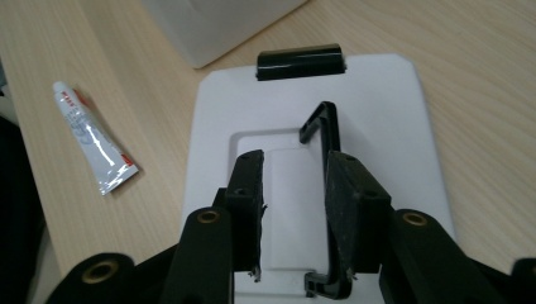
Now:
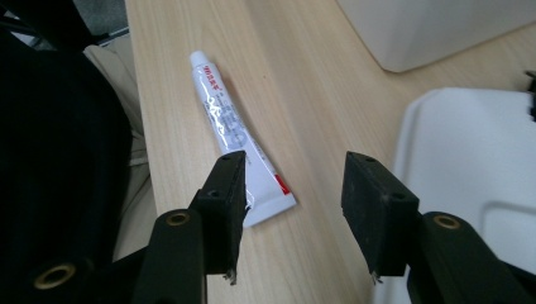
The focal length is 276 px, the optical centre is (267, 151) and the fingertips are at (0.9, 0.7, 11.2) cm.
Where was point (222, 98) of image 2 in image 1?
[77, 111]
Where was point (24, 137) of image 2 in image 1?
out of view
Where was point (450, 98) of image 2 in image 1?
[215, 77]
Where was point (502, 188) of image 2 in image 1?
[245, 124]
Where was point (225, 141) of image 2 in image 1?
[82, 139]
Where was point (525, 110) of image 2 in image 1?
[254, 75]
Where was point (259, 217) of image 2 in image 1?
[113, 185]
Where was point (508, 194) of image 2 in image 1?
[249, 126]
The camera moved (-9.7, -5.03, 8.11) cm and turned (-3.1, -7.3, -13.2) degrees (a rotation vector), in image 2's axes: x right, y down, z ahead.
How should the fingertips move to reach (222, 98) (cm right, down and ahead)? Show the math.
Match in image 1: (77, 111)
Lens distortion: small
Corrected for the turn = (77, 111) rotated by (3.1, 7.3, 13.2) degrees = (137, 63)
Parallax in x = 137 - 222 = -85 px
Pixels from centre = 137 - 267 = -130 px
Depth = (focal length × move right - pixels from centre × move ahead) / parallax = (276 × (-9.7) - (-130) × 8.11) / (-85) = (-2677.2 - (-1054.3)) / (-85) = -1622.9 / (-85) = 19.1 cm
Right of the camera = (x - centre x) × depth / focal length = (222 - 267) × 19.1 / 276 = -3.1 cm
Down from the camera = (y - centre y) × depth / focal length = (98 - 151) × 19.1 / 276 = -3.7 cm
From the fingertips = (right, down, depth) - fingertips = (-3.1, -3.7, 19.1) - (0.9, 0.7, 11.2) = (-4.0, -4.4, 7.9) cm
Between the fingers? no
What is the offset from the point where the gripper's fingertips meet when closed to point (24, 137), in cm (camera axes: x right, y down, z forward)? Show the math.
Match in image 1: out of view, so can't triangulate
Estimated depth ≈ 24.3 cm
Right of the camera ≈ -21.6 cm
Down from the camera ≈ -1.3 cm
From the fingertips = (right, down, depth) - fingertips = (-21.6, -1.3, 24.3) - (0.9, 0.7, 11.2) = (-22.5, -2.0, 13.1) cm
Between the fingers? no
